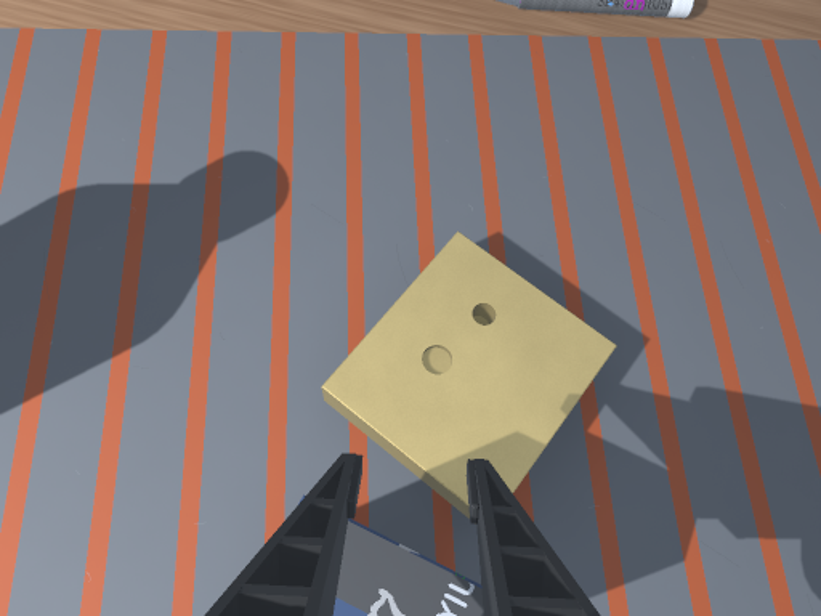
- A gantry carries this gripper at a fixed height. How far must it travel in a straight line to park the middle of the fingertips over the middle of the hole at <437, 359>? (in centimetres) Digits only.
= 5.5
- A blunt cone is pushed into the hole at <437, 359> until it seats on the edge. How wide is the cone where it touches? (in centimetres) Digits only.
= 1.2
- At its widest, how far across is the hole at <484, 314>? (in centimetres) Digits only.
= 1.0
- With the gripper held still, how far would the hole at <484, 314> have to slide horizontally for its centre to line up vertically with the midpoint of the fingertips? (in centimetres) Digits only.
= 8.1
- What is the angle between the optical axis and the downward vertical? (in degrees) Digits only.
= 22
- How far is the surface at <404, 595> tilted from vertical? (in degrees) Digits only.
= 90
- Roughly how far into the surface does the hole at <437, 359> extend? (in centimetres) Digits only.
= 0.3
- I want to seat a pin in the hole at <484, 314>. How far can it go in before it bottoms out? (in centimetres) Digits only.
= 1.5
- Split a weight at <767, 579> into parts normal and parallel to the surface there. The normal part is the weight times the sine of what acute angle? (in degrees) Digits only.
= 90
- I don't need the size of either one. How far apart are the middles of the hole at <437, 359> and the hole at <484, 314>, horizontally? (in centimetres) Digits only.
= 2.8
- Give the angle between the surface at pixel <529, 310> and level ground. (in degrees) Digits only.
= 0
